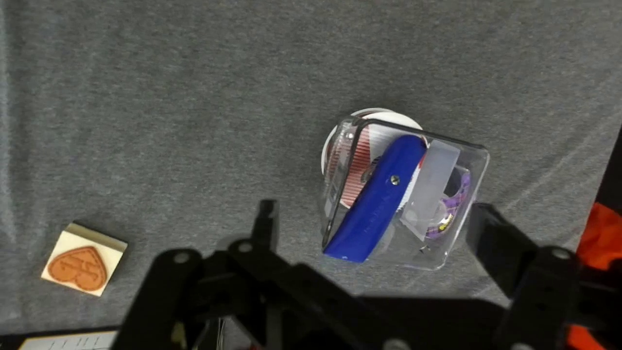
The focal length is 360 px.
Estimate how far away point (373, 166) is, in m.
0.28
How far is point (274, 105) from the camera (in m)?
0.32
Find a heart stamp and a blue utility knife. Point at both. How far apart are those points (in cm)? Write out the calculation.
Heart stamp: at (83, 265), depth ≈ 30.9 cm
Blue utility knife: at (376, 200), depth ≈ 26.6 cm
Difference in the image plane ≈ 25.3 cm
Depth difference = 30.9 − 26.6 = 4.3 cm
Total distance = √(difference in the image plane² + depth difference²) = √(25.3² + 4.3²) = 25.7 cm
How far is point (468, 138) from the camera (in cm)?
36.2
